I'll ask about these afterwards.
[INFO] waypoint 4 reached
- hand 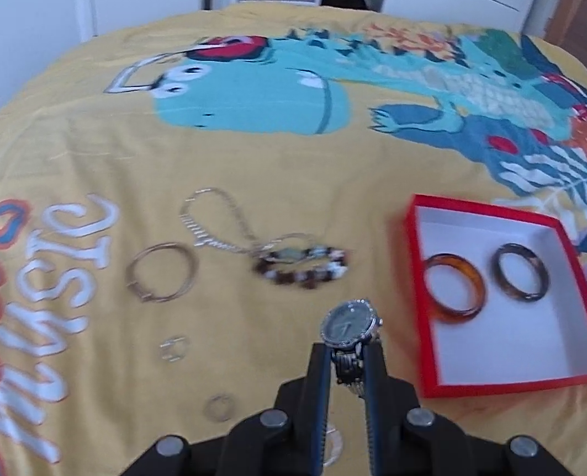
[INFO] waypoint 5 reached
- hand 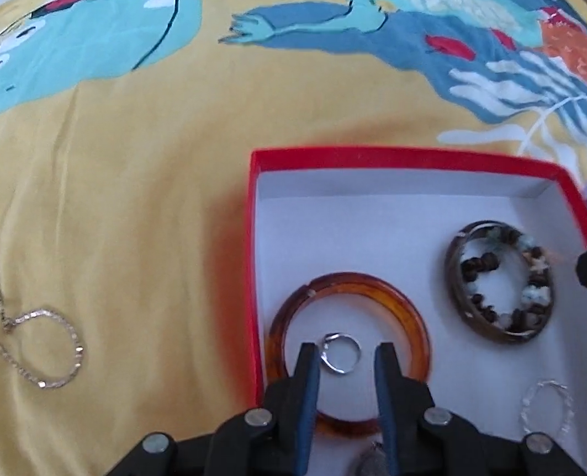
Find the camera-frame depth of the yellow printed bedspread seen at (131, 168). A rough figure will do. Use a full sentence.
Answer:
By my estimate, the yellow printed bedspread seen at (131, 168) is 185 mm from the camera.
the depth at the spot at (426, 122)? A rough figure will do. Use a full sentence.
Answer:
The distance from the camera to the spot at (426, 122) is 218 mm.
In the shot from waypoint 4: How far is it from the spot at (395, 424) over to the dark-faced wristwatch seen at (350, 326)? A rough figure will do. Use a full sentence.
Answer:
The estimated distance from the dark-faced wristwatch seen at (350, 326) to the spot at (395, 424) is 54 mm.
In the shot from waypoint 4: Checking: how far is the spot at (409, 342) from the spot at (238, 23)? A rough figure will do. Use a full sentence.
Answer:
From the spot at (409, 342) to the spot at (238, 23) it is 934 mm.
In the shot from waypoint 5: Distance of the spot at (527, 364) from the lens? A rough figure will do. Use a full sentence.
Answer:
Looking through the camera, the spot at (527, 364) is about 143 mm away.
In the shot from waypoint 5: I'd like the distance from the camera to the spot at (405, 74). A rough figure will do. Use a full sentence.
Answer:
By my estimate, the spot at (405, 74) is 251 mm from the camera.
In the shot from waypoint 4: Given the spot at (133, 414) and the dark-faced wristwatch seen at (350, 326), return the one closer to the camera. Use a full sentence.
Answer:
Between the spot at (133, 414) and the dark-faced wristwatch seen at (350, 326), the one that comes first in depth is the dark-faced wristwatch seen at (350, 326).
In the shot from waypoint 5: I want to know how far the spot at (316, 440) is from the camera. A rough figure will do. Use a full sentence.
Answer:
The distance from the camera to the spot at (316, 440) is 126 mm.
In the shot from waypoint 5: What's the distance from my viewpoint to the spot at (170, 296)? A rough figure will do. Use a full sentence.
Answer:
The distance from the camera to the spot at (170, 296) comes out to 151 mm.
